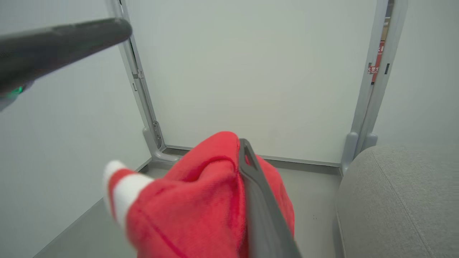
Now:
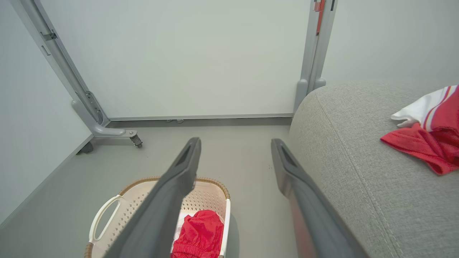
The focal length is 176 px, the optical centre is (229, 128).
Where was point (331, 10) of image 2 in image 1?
[385, 73]
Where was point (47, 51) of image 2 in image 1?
[135, 88]
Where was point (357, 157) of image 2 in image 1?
[420, 223]
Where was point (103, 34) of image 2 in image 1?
[178, 79]
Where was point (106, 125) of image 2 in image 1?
[162, 151]
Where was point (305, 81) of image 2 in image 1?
[356, 134]
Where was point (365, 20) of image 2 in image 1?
[421, 84]
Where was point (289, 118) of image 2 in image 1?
[336, 168]
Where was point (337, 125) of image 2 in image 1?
[398, 188]
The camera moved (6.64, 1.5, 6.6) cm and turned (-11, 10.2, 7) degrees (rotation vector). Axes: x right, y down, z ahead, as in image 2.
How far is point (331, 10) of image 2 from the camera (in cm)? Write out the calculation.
Same point in image 1: (385, 73)
Lens distortion: too large to triangulate
Depth by eye ≈ 54.0 cm
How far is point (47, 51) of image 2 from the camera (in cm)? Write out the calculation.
Same point in image 1: (135, 88)
Lens distortion: too large to triangulate
Depth by eye ≈ 59.9 cm
